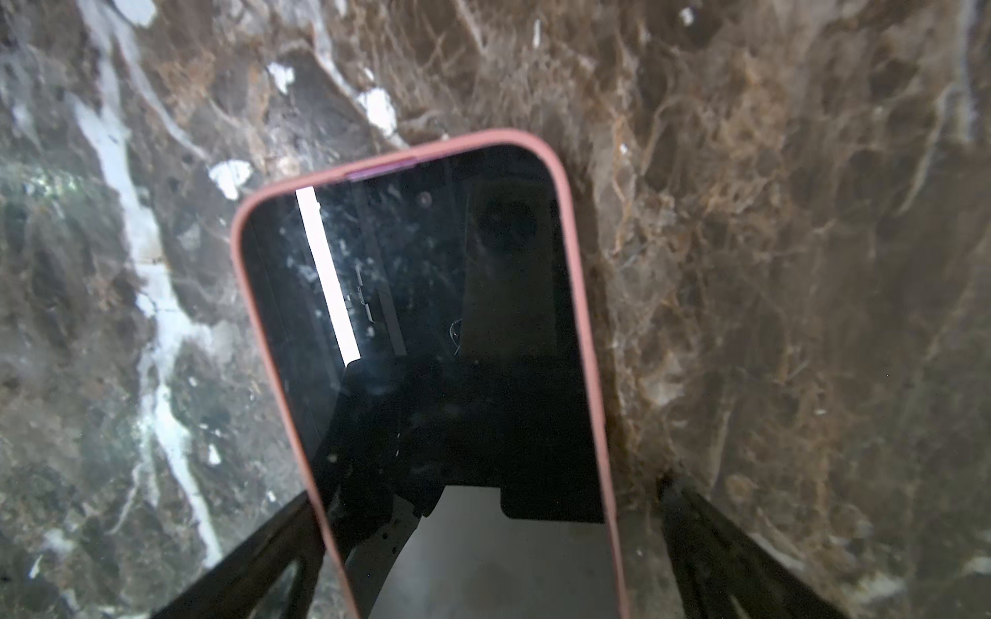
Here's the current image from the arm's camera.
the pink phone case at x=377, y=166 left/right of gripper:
Left
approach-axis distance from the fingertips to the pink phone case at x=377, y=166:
0.024 m
